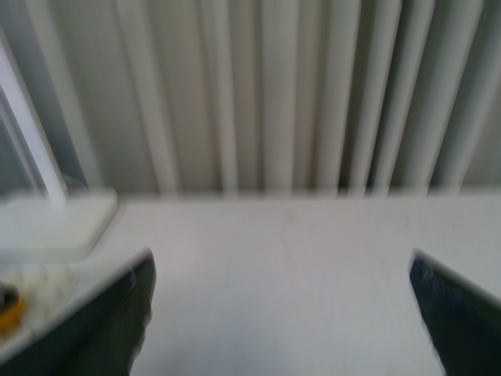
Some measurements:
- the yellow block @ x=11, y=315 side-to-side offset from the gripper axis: 27.6cm to the left
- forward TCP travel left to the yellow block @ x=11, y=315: 15.3cm
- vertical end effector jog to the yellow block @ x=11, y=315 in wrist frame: 22.4cm down
